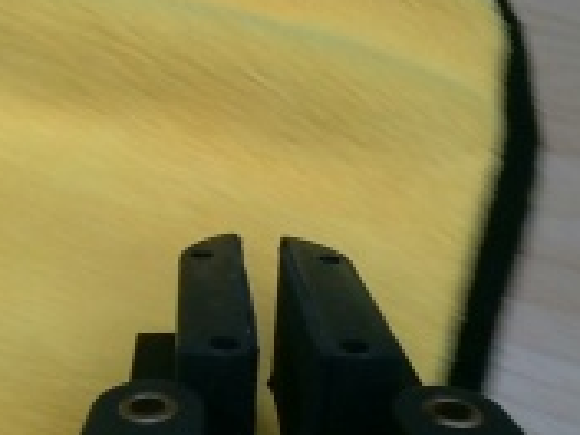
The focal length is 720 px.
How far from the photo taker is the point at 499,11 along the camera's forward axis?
18.4 cm

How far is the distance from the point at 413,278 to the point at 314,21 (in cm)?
6.0

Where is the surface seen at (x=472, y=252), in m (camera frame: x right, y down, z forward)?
(0.034, 0.007, 0.143)

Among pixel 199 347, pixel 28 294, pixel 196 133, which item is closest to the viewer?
pixel 199 347

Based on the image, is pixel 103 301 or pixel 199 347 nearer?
pixel 199 347

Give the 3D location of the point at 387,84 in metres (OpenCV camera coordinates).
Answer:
(0.018, -0.025, 0.140)

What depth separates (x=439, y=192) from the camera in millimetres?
136

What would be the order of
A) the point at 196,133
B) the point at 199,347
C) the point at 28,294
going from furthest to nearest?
the point at 196,133 > the point at 28,294 > the point at 199,347

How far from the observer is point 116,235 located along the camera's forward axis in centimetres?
11.0

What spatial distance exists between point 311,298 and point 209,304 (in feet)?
0.040

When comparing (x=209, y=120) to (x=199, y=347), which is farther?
(x=209, y=120)

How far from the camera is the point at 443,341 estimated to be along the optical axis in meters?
0.129

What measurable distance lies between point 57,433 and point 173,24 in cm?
7.8

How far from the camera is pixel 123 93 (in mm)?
129

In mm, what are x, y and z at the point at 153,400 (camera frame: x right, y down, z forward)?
(-14, 18, 69)

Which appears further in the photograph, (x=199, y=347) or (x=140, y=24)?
(x=140, y=24)

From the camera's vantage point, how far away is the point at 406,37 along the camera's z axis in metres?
0.161

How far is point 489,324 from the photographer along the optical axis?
0.135 m

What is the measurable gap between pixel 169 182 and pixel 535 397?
7.3cm

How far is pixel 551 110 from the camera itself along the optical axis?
171mm

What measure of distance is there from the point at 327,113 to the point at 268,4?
0.033m

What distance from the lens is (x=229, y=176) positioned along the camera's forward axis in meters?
0.125

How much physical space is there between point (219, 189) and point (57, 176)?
27mm
